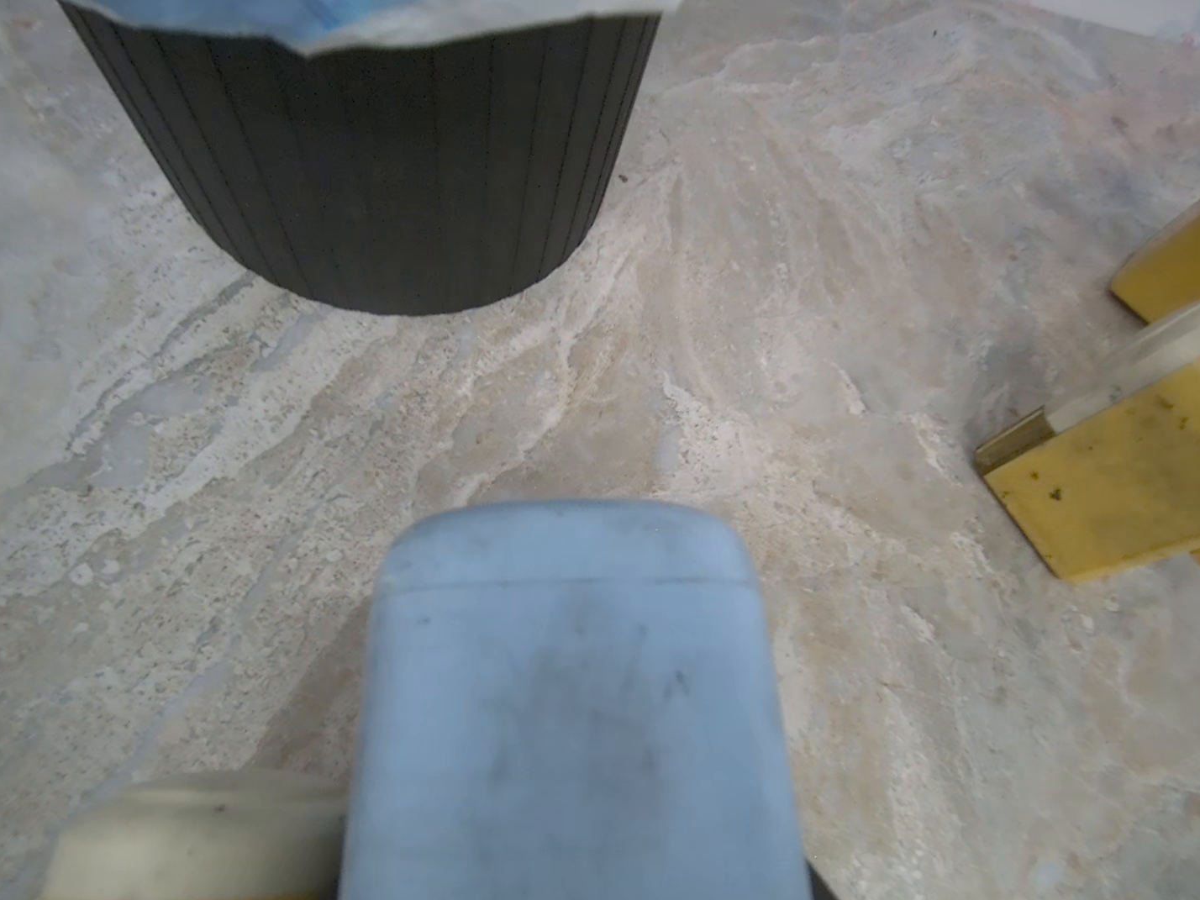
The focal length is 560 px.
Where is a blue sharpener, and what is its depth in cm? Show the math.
Pixel: (568, 698)
Endpoints: (359, 754), (786, 754)
Span in the image = 786 - 359 = 427 px
True span ≈ 5.1 cm
Depth = focal length × true span / span in the image = 560 × 5.1 / 427 = 6.7 cm
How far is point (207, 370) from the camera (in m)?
0.20
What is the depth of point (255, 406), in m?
0.19
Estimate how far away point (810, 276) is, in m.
0.26
